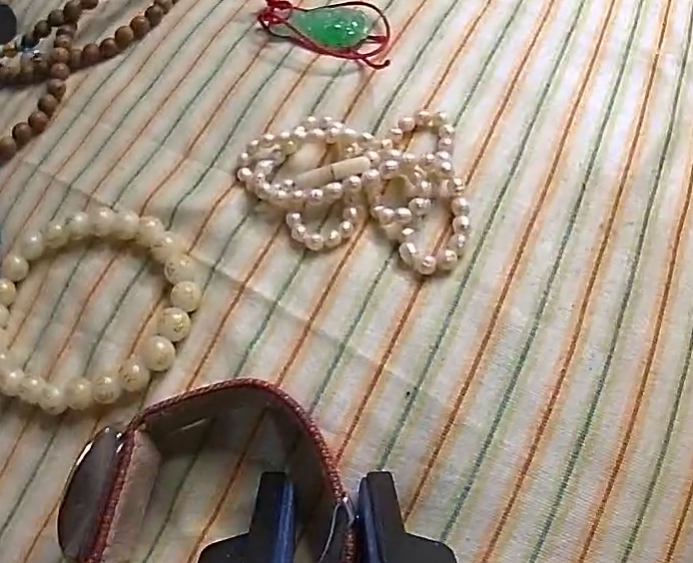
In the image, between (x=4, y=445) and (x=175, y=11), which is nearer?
(x=4, y=445)

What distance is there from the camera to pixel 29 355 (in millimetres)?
142

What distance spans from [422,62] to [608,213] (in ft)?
0.22

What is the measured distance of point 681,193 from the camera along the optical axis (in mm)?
140

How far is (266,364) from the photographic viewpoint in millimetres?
133

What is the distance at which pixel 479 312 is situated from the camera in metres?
0.13

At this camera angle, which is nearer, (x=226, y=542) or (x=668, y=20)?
(x=226, y=542)

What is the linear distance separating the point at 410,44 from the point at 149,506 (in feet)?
0.47

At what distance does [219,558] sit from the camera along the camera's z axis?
0.09 m

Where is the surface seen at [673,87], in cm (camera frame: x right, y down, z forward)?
(9.6, -5.8, 15.6)

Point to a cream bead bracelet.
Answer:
[93, 307]

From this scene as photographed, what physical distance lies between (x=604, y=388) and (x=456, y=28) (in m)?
0.11

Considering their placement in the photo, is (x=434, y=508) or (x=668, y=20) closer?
(x=434, y=508)

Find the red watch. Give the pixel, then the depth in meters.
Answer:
(179, 467), 0.125 meters

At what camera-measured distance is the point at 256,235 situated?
148mm

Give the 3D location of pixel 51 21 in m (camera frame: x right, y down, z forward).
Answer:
(-0.108, -0.099, 0.195)

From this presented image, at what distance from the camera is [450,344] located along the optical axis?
13.1 cm

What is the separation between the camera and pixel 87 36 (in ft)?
0.63

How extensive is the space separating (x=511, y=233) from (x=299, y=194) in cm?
5.1
